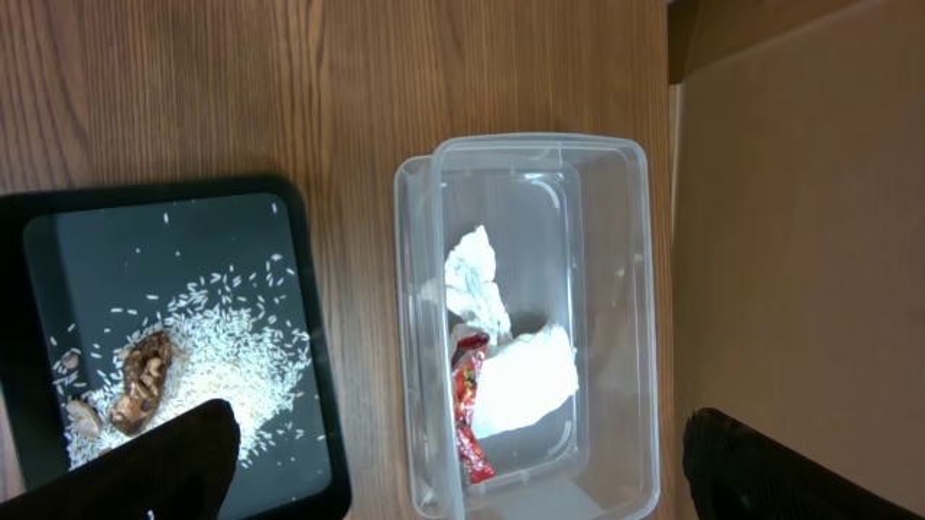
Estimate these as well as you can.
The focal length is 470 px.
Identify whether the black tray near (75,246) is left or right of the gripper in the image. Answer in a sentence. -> Relative to my fingers, the black tray near (75,246) is on my left.
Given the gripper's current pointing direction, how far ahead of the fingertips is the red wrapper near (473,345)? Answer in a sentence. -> Along where the gripper points, the separation between its tips and the red wrapper near (473,345) is 9.4 inches.
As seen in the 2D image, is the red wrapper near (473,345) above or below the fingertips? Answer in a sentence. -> The red wrapper near (473,345) appears above the fingertips in the 2D image.
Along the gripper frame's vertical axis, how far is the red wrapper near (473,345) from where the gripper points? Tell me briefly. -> Shift 6.1 inches down.
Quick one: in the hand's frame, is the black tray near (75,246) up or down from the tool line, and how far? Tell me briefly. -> The gripper should go 2.2 inches down.
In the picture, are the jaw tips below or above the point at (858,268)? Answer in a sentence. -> In the picture, the jaw tips are below the point at (858,268).
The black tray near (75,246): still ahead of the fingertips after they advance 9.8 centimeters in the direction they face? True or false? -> True.
